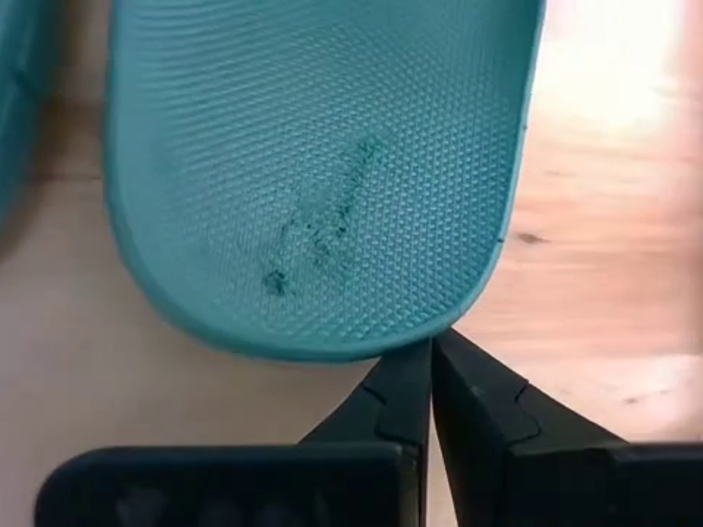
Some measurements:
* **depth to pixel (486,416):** 0.063 m.
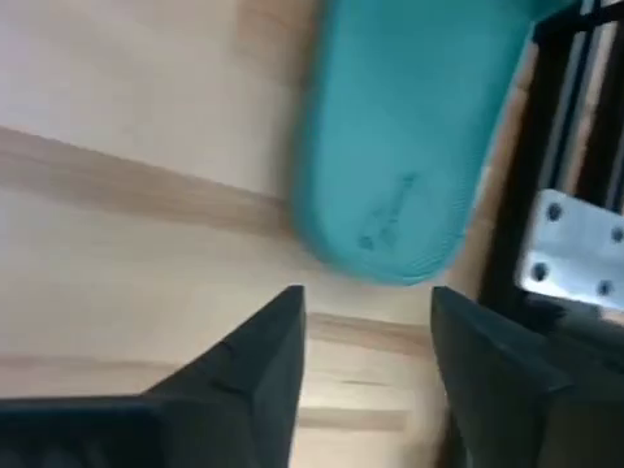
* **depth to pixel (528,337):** 0.072 m.
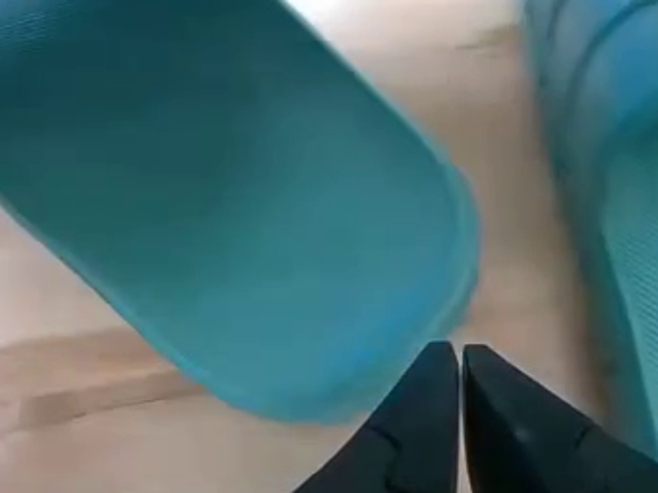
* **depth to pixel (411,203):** 0.169 m.
